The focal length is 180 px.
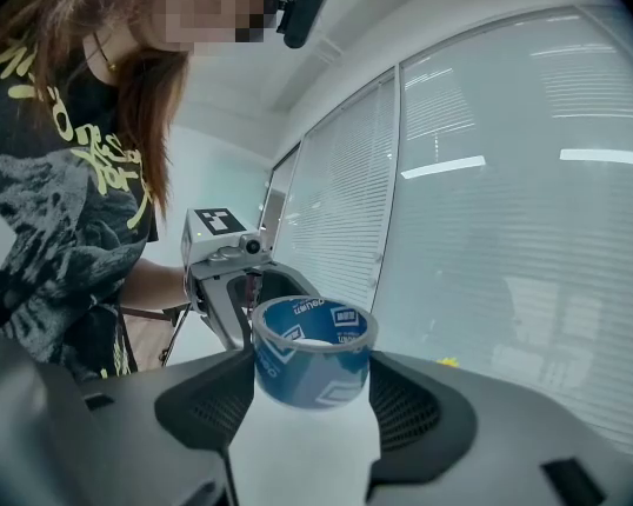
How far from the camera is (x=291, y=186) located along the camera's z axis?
159.1 centimetres

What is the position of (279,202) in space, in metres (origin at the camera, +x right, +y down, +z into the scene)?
(-0.512, -0.701, 2.415)

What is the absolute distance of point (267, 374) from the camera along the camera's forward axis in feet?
0.245

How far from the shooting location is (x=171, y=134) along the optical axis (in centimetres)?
172.8

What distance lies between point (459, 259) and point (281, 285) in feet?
1.646

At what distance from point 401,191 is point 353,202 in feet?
0.865

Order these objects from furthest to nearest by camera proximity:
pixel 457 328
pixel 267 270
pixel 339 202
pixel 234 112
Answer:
1. pixel 234 112
2. pixel 339 202
3. pixel 457 328
4. pixel 267 270

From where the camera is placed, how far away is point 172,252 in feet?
5.899

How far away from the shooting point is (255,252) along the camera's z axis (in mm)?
203

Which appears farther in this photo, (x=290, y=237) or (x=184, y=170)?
(x=184, y=170)

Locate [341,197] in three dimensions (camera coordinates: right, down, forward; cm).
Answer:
(13.8, -30.6, 95.3)

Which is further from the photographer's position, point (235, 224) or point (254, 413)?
point (254, 413)

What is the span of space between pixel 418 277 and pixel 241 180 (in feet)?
7.836

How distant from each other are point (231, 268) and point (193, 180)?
8.059ft

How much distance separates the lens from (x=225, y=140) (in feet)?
6.837

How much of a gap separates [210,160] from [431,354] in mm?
2789

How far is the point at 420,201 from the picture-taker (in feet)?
1.863

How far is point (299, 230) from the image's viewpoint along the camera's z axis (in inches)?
50.12

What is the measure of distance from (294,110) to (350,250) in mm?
2627

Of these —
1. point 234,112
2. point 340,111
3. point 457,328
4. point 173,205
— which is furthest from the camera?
point 234,112

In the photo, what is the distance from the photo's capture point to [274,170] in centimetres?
240.8

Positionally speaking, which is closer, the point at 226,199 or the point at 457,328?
the point at 457,328

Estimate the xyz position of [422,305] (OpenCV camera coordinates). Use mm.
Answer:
(329, 156, 486)
